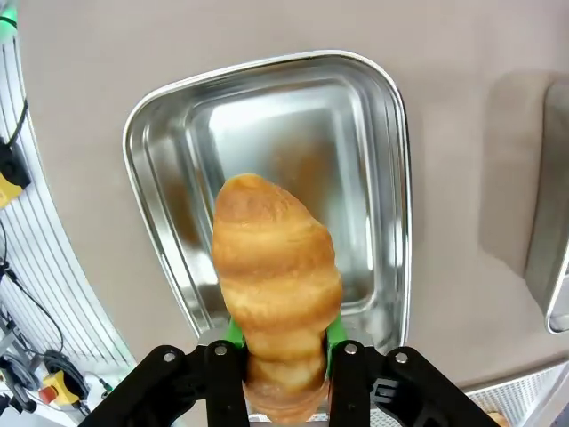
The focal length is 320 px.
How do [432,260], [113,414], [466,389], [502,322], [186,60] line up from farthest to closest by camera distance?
[466,389] → [502,322] → [432,260] → [186,60] → [113,414]

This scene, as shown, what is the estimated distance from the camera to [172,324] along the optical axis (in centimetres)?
26.3

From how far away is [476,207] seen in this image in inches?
7.51

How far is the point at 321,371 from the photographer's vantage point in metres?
0.111

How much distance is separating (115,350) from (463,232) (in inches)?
23.32

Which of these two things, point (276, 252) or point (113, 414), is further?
point (276, 252)

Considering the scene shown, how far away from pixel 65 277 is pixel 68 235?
0.957ft

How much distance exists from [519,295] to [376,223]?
6.31 inches

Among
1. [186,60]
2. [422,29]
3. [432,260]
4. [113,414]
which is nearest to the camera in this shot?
[113,414]

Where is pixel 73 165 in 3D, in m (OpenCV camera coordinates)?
(-0.162, -0.041, 0.206)

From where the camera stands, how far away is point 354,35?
15.5cm

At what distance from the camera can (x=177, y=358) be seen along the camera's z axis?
0.313 feet

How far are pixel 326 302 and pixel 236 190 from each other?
4.9cm

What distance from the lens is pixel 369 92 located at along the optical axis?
6.06 inches

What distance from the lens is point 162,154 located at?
16.0 centimetres

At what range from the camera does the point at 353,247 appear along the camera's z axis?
20.7 cm

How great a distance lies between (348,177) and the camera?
187 millimetres

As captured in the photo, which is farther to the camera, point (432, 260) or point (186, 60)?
point (432, 260)

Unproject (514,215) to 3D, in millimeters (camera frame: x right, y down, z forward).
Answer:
(164, -3, 189)

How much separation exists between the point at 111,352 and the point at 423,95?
0.636m

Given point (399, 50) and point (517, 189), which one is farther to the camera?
point (517, 189)

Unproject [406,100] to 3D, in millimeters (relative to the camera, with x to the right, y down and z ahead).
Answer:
(70, -69, 168)

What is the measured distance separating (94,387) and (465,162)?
2.418 feet
